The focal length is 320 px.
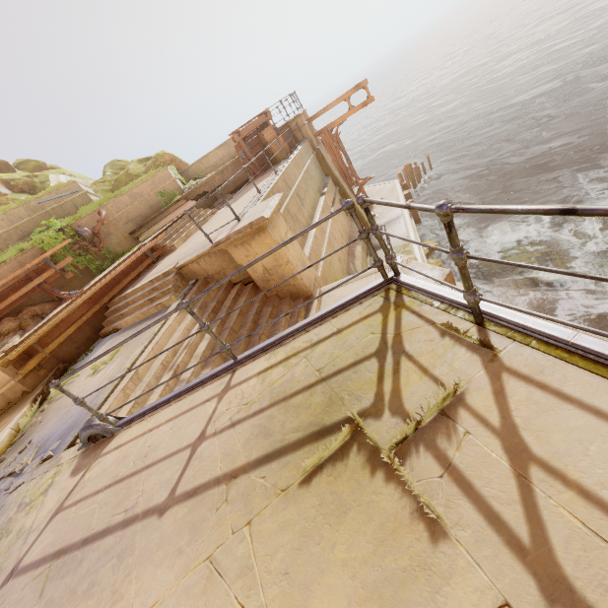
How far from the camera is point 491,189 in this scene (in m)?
19.5

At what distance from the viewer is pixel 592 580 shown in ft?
3.97

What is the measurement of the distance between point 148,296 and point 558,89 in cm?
3509

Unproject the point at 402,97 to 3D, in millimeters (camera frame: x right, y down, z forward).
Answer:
(21549, -45148, 69431)

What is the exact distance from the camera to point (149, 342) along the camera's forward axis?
6628 millimetres

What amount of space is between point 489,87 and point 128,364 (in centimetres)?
4863

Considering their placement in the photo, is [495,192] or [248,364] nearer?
[248,364]

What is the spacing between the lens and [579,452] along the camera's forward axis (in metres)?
1.52

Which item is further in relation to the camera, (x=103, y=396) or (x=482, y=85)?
(x=482, y=85)

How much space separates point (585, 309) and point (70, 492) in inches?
517

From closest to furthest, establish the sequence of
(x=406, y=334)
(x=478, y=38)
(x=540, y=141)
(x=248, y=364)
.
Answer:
(x=406, y=334) < (x=248, y=364) < (x=540, y=141) < (x=478, y=38)

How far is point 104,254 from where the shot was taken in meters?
12.5

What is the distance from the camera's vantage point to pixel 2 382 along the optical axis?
24.9 ft

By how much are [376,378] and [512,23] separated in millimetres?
95803

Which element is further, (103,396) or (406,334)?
(103,396)

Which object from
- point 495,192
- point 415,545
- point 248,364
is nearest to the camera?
point 415,545

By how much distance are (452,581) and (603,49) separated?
42772 mm

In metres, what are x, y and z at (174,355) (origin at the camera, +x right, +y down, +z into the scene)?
(-2.63, 1.05, 6.42)

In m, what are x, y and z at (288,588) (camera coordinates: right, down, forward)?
(-0.09, 1.59, 1.74)

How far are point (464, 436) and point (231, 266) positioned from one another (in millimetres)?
7162

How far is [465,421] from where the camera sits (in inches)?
75.7

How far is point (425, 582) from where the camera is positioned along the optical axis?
1.46 metres

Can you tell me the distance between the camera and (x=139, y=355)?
6.33 metres
